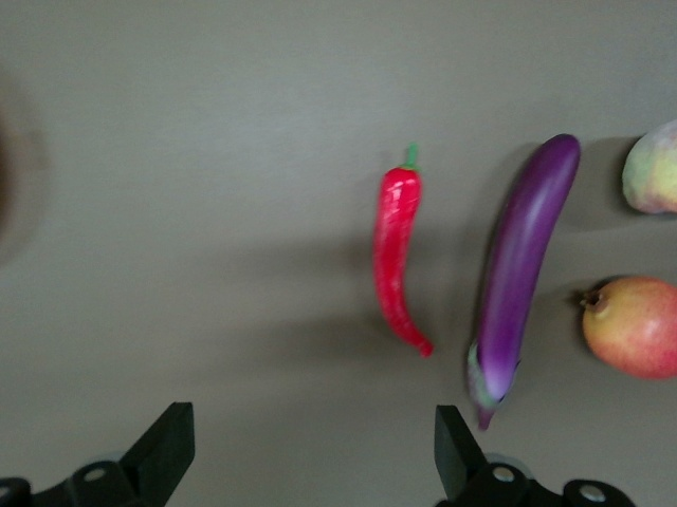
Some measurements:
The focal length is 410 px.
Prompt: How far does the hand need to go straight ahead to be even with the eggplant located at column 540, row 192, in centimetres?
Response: Approx. 14.6 centimetres.

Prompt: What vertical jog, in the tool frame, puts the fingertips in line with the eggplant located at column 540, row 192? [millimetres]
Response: Up: 98 millimetres.

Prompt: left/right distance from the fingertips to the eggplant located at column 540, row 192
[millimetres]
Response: Right: 156 millimetres.

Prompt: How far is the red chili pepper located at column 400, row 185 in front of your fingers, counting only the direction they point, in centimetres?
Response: Approx. 15.1 centimetres.

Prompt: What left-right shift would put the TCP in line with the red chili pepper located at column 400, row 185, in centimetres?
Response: Right: 5.4 centimetres.

